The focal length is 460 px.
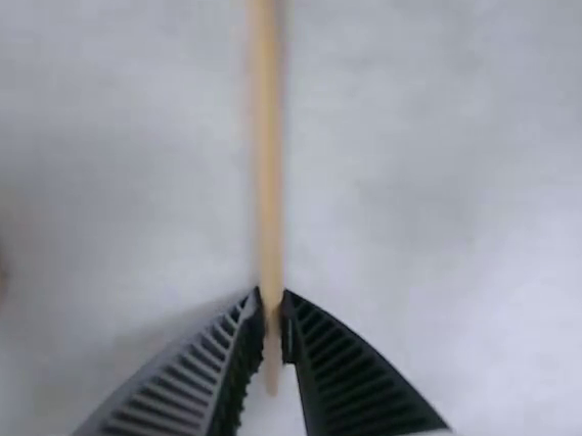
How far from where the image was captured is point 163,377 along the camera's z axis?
0.096m

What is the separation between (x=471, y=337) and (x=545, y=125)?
7.1cm

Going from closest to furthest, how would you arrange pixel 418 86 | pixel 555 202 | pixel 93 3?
pixel 93 3
pixel 418 86
pixel 555 202

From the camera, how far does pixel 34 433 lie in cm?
12.6

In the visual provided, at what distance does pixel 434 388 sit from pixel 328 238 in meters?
0.080

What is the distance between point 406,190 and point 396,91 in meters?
0.025

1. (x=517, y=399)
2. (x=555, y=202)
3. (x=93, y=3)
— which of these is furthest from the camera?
(x=517, y=399)

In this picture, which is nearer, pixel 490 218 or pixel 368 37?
pixel 368 37

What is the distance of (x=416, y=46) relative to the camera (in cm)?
9.6

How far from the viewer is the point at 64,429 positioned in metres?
0.127

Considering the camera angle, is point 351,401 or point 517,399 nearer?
point 351,401

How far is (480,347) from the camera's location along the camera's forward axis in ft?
0.512

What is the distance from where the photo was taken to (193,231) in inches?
4.22

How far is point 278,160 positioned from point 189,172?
20 mm

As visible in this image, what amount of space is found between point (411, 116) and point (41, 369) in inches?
4.23

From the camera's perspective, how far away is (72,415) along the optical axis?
12.5 centimetres

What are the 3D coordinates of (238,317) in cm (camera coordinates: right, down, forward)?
(-1.3, 2.5, 11.8)

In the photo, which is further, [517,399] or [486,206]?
[517,399]

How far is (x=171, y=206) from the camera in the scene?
0.334ft

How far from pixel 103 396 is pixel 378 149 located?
9.6 cm

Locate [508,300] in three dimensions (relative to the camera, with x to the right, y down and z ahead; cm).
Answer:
(6.8, 2.6, 14.8)

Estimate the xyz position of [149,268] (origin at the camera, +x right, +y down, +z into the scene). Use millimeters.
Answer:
(-33, 12, 109)

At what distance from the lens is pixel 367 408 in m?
0.094
